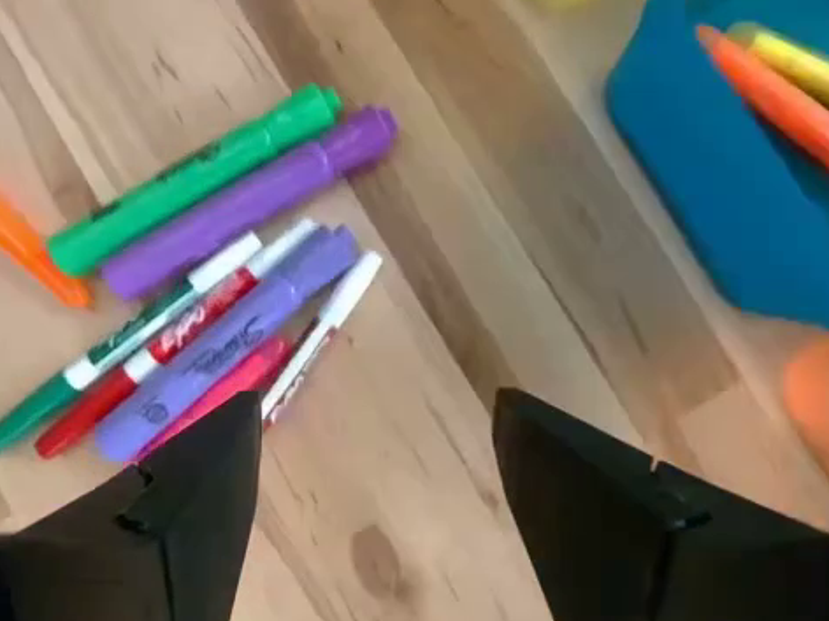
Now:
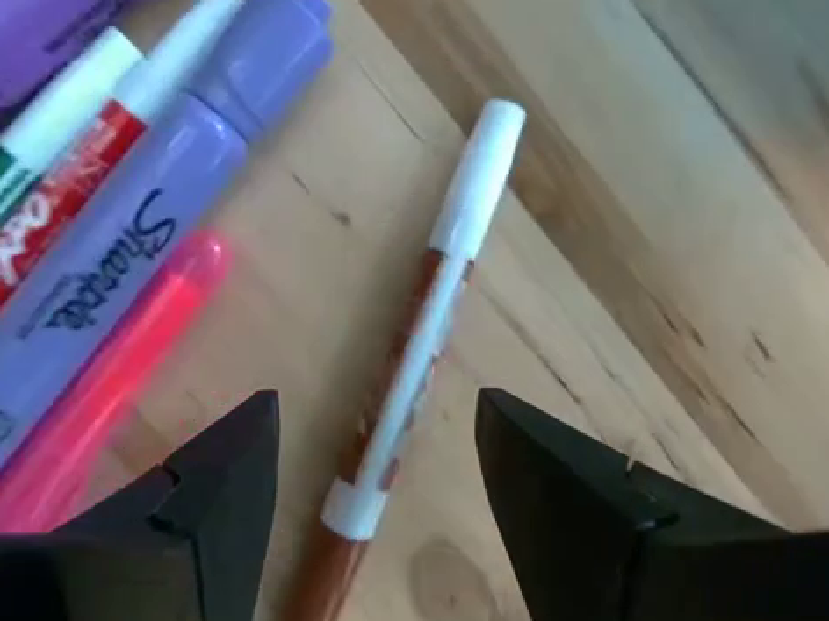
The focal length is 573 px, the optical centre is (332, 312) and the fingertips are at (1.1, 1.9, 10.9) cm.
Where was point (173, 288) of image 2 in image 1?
[255, 361]
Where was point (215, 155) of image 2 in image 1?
[288, 304]
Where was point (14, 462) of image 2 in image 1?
[163, 434]
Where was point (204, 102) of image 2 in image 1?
[286, 278]
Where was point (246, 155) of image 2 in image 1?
[303, 304]
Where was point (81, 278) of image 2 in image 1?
[214, 351]
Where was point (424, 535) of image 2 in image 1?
[365, 521]
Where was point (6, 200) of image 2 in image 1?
[184, 306]
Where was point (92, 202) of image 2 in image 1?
[225, 315]
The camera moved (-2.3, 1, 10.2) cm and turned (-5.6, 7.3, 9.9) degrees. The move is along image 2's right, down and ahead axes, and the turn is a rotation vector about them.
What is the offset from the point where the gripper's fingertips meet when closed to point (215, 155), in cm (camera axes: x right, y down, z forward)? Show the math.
Match in image 1: (288, 304)
Lens distortion: small
With the camera's turn undone = (288, 304) rotated by (5.6, -7.3, -9.9) degrees = (208, 262)
Shift in y = 262 - 155 = 107 px
Pixels from centre = 262 - 312 = -50 px
Depth = (focal length * move down - pixels from centre * move ahead) / shift = (573 * 1 - (-50) * 10.2) / 107 = (573 - (-510)) / 107 = 1083 / 107 = 10.1 cm
Right of the camera = (x - centre x) * depth / focal length = (215 - 332) * 10.1 / 573 = -2.1 cm
Down from the camera = (y - centre y) * depth / focal length = (155 - 312) * 10.1 / 573 = -2.8 cm
From the fingertips = (right, down, depth) - fingertips = (-2.1, -2.8, 10.1) - (1.1, 1.9, 10.9) = (-3.2, -4.7, -0.8) cm
Between the fingers? no
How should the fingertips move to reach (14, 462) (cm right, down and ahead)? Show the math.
Match in image 1: (163, 434)
Lens distortion: small
With the camera's turn undone = (163, 434) rotated by (5.6, -7.3, -9.9) degrees = (104, 415)
Shift in x = 104 - 14 = 90 px
Pixels from centre = 104 - 332 = -228 px
Depth = (focal length * move right - pixels from centre * move ahead) / shift = (573 * (-2.3) - (-228) * 10.2) / 90 = (-1317.9 - (-2325.6)) / 90 = 1007.7 / 90 = 11.2 cm
Right of the camera = (x - centre x) * depth / focal length = (14 - 332) * 11.2 / 573 = -6.2 cm
Down from the camera = (y - centre y) * depth / focal length = (462 - 312) * 11.2 / 573 = 2.9 cm
From the fingertips = (right, down, depth) - fingertips = (-6.2, 2.9, 11.2) - (1.1, 1.9, 10.9) = (-7.3, 1.0, 0.3) cm
Between the fingers? no
